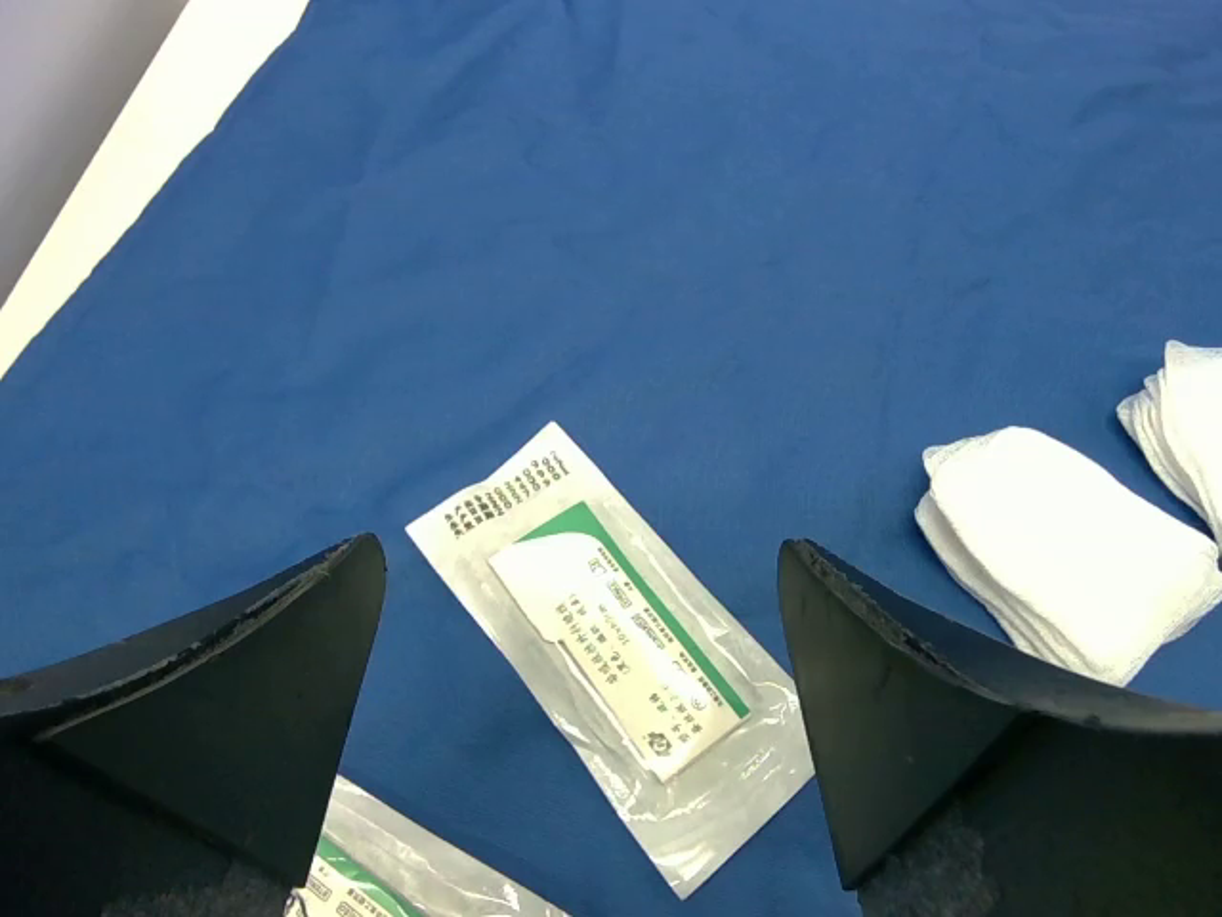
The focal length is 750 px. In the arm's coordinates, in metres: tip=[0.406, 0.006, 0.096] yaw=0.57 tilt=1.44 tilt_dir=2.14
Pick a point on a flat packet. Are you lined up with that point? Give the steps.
Flat packet: at (611, 640)
Where the gripper would land if it went straight down: (603, 661)
Gap right in the image ≈ 0.002 m
Gap up in the image ≈ 0.006 m
Image right, in the arm's axes = (cos(yaw), sin(yaw)) = (cos(0.57), sin(0.57)) = (0.842, 0.540)
Image up, in the arm's axes = (-sin(yaw), cos(yaw)) = (-0.540, 0.842)
Move = gap right × image right + gap up × image up = 0.002 × (0.842, 0.540) + 0.006 × (-0.540, 0.842) = (-0.002, 0.006) m
Goal = tip + move = (0.406, 0.006) + (-0.002, 0.006) = (0.404, 0.012) m
Distance to move = √((-0.002)² + 0.006²) = 0.006 m
Lined up (within 0.02 m)? 0.006 < 0.02, so yes
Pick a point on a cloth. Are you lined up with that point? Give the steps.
Cloth: at (669, 230)
Where the gripper would land if it went straight down: (603, 661)
Gap right in the image ≈ 0.024 m
Gap up in the image ≈ 0.174 m
Image right, in the arm's axes = (cos(yaw), sin(yaw)) = (cos(0.57), sin(0.57)) = (0.842, 0.540)
Image up, in the arm's axes = (-sin(yaw), cos(yaw)) = (-0.540, 0.842)
Move = gap right × image right + gap up × image up = 0.024 × (0.842, 0.540) + 0.174 × (-0.540, 0.842) = (-0.074, 0.159) m
Goal = tip + move = (0.406, 0.006) + (-0.074, 0.159) = (0.332, 0.165) m
Distance to move = √((-0.074)² + 0.159²) = 0.175 m
Lined up (within 0.02 m)? 0.175 ≥ 0.02, so no
